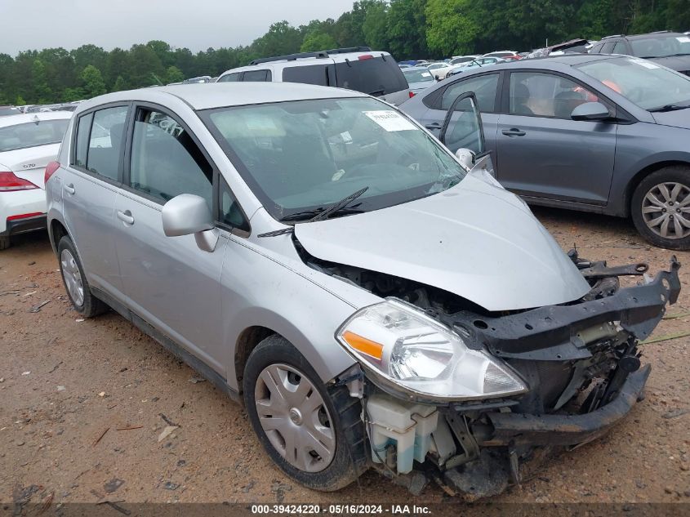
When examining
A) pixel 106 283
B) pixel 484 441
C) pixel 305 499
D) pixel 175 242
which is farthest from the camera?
pixel 106 283

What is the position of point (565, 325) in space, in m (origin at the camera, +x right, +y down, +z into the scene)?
(0.82, 0.25, 2.23)

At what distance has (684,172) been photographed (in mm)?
4910

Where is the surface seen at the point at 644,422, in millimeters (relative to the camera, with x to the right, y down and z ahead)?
(1492, 817, 2980)

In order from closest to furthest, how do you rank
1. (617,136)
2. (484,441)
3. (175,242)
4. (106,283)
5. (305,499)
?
1. (484,441)
2. (305,499)
3. (175,242)
4. (106,283)
5. (617,136)

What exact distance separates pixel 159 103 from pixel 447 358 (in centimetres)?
233

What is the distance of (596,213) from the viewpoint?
237 inches

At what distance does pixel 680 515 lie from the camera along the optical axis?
95.1 inches

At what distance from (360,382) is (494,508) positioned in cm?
87

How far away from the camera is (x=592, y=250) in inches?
210

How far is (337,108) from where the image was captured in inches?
142

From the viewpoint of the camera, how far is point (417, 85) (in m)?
15.4

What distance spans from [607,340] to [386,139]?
1.74 metres

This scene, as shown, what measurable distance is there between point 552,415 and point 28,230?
21.2 ft

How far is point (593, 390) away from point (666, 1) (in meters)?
57.9

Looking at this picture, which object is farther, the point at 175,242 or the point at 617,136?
the point at 617,136

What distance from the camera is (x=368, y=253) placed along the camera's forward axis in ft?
8.20

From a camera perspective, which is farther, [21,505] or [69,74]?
[69,74]

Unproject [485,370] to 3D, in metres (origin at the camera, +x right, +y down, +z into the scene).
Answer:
(0.49, 0.39, 2.10)

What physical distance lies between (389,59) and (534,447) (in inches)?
331

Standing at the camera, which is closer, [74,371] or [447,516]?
[447,516]

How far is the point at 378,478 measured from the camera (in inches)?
109

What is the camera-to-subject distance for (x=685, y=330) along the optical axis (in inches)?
150
